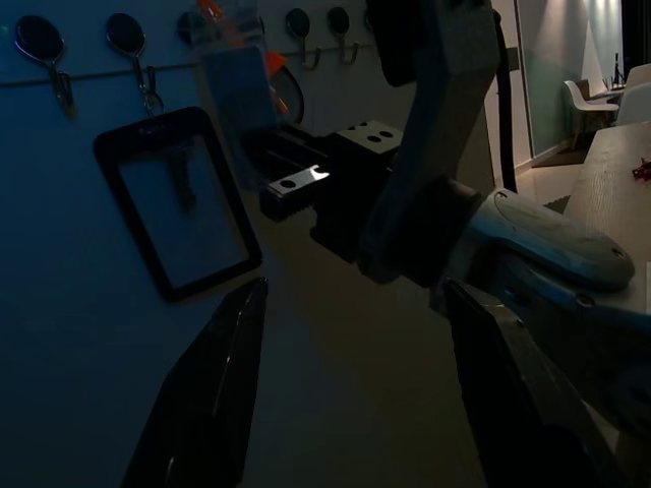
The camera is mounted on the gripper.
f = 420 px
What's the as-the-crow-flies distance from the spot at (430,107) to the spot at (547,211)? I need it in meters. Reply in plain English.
The distance is about 0.060m.
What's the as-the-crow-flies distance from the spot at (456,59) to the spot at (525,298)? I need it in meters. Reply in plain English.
The distance is about 0.079m.
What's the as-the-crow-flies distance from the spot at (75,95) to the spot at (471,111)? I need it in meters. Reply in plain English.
The distance is about 0.191m.
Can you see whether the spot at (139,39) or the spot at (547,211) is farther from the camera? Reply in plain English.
The spot at (139,39) is deeper.
